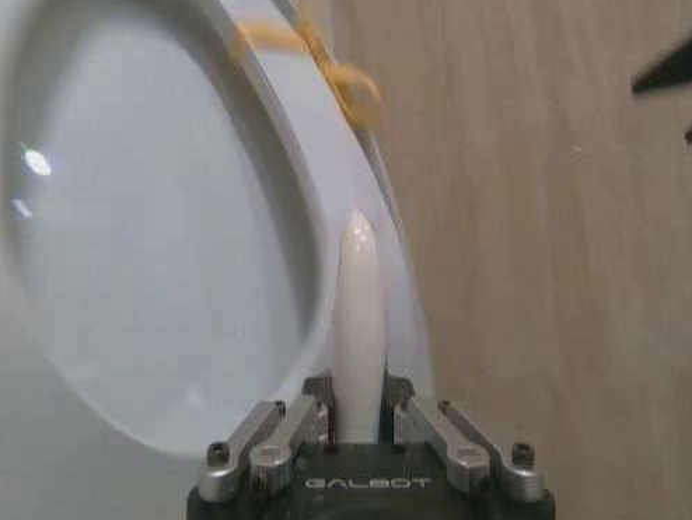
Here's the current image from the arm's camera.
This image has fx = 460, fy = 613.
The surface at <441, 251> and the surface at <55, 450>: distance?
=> 592 mm
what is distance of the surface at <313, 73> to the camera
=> 420 mm
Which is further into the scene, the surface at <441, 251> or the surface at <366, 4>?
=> the surface at <366, 4>
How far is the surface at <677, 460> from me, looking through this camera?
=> 479 mm
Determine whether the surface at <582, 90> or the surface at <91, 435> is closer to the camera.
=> the surface at <91, 435>
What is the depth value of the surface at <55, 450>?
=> 208 mm
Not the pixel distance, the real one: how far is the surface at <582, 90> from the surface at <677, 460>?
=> 342 mm
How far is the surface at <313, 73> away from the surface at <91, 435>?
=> 295 mm
